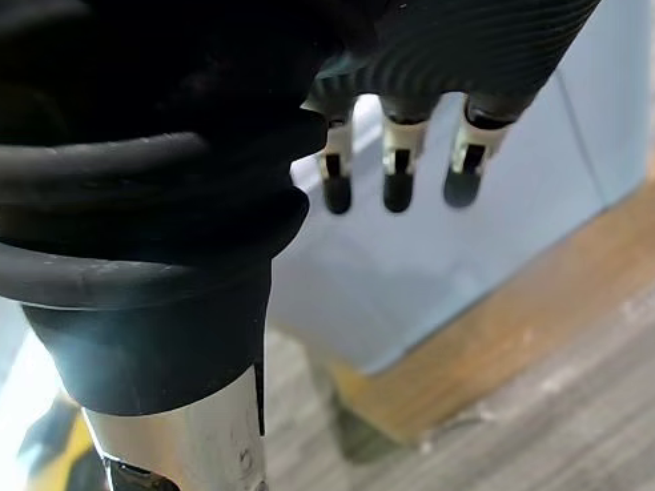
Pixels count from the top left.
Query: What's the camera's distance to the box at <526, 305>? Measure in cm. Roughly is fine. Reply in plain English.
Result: The distance between the lens and the box at <526, 305> is 60 centimeters.
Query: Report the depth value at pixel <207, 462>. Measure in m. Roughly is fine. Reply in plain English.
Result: Pixel <207, 462> is at a depth of 0.08 meters.
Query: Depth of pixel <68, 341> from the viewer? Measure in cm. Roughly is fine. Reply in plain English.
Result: The camera is separated from pixel <68, 341> by 6 centimeters.
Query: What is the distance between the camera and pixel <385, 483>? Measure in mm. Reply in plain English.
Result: Pixel <385, 483> has a depth from the camera of 607 millimeters.
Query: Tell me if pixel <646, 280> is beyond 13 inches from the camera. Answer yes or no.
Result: Yes.
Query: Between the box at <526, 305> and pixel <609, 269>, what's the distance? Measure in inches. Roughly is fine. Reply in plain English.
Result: A string stretched from the box at <526, 305> to pixel <609, 269> would measure 6 inches.
